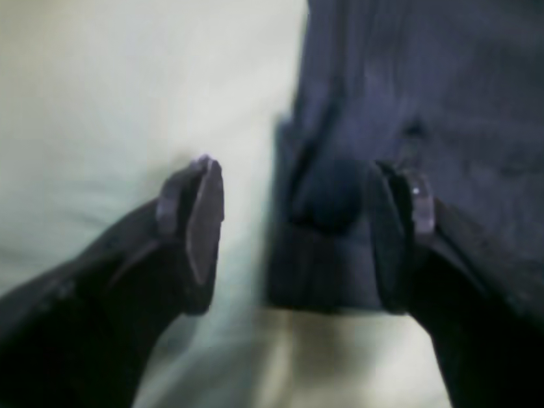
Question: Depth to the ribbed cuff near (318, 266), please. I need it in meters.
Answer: approx. 0.141m

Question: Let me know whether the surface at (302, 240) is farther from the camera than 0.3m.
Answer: no

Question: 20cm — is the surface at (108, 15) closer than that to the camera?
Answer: yes

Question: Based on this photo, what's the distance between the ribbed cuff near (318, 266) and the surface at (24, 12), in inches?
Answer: approx. 6.1in

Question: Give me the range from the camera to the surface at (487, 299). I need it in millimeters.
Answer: approx. 60mm

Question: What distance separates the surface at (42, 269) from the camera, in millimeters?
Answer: approx. 128mm

